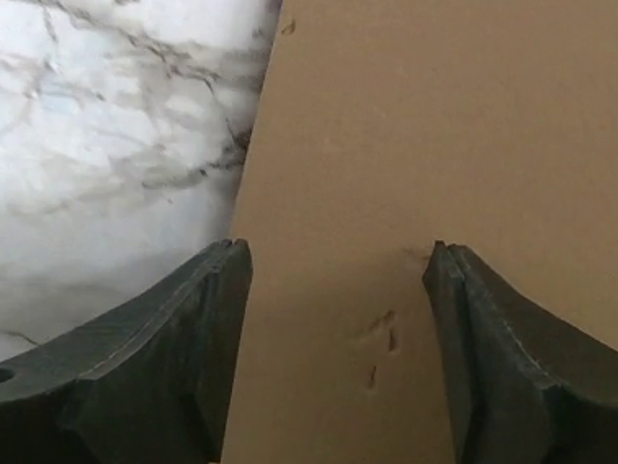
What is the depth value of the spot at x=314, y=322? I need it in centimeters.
Around 16.2 cm.
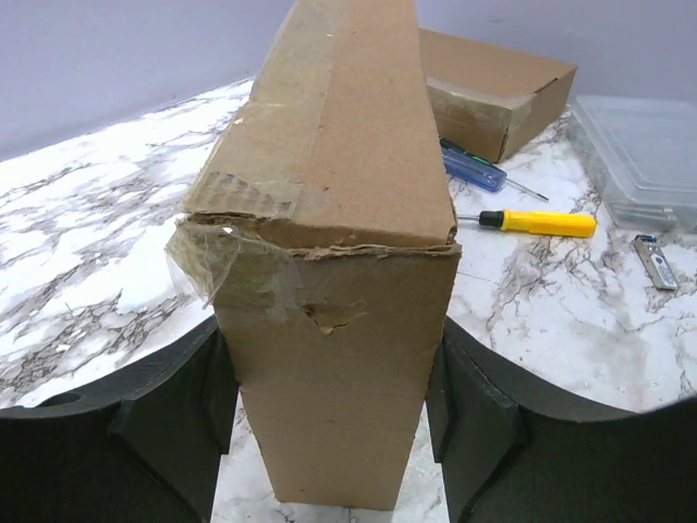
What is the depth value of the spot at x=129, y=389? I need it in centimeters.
Around 7.9 cm.
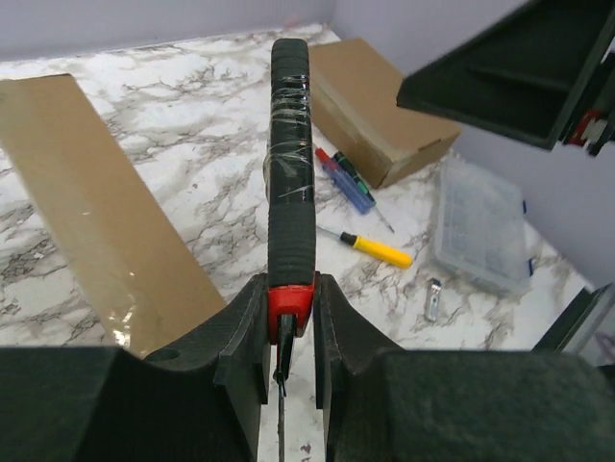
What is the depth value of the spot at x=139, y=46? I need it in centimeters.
Around 60.5 cm.
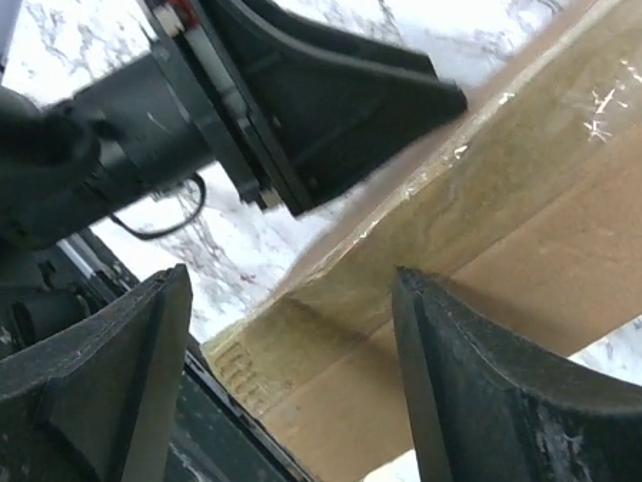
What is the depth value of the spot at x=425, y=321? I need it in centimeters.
Around 11.3 cm.
